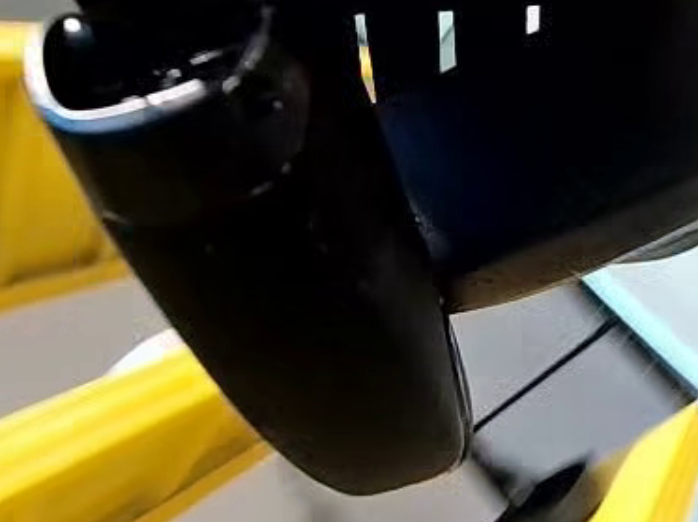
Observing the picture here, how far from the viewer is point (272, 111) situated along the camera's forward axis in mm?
54

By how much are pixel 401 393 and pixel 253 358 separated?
0.79 inches

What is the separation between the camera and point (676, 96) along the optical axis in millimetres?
69

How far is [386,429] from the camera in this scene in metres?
0.082

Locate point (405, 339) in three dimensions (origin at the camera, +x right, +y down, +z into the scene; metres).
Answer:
(0.007, 0.010, 0.072)

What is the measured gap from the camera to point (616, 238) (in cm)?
7.2

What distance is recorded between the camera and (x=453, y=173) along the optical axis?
78 mm

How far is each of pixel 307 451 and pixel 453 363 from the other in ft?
0.079

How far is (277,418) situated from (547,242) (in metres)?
0.043

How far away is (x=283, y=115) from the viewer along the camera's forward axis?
0.179 ft

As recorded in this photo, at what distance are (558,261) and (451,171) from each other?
0.77 inches

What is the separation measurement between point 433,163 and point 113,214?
4.1 cm

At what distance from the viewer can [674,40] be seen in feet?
0.232

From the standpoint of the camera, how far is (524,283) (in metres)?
0.078

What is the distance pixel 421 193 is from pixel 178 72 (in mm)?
37

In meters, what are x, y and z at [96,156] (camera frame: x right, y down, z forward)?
(-0.023, -0.010, 0.055)

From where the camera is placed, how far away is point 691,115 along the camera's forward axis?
69mm

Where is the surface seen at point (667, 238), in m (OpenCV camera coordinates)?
(0.045, -0.003, 0.075)
